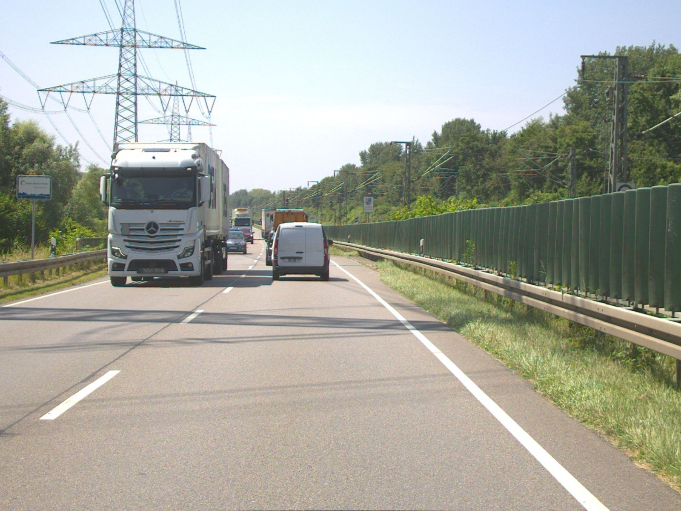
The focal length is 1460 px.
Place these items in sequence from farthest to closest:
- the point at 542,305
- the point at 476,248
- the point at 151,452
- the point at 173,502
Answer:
the point at 476,248 → the point at 542,305 → the point at 151,452 → the point at 173,502

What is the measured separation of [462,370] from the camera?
625 inches

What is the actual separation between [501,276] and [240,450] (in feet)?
53.4

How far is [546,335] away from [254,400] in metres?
7.44

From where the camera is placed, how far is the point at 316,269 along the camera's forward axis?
43215mm

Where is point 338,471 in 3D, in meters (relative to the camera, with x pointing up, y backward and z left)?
(-1.35, -9.21, 0.01)

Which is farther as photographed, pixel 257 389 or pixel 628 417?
pixel 257 389

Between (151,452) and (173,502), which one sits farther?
(151,452)

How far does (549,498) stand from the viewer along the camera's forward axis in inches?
331

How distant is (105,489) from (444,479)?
2.07 meters

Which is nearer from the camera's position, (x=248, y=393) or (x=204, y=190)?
(x=248, y=393)

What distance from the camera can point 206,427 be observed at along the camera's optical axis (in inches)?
442

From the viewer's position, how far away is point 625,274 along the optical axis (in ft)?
54.0

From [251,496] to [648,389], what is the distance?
6105 mm

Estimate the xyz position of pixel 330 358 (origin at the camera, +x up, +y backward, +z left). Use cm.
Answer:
(-122, -1743, 12)

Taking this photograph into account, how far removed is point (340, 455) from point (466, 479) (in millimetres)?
1203

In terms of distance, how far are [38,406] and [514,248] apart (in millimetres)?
15574

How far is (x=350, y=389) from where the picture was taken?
1408 centimetres

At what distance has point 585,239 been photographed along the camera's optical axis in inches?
757

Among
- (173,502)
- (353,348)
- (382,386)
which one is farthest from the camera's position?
(353,348)

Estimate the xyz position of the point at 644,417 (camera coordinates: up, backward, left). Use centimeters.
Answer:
(-125, -1132, -235)

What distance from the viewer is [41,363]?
53.5 ft

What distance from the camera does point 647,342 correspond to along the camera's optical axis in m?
13.8
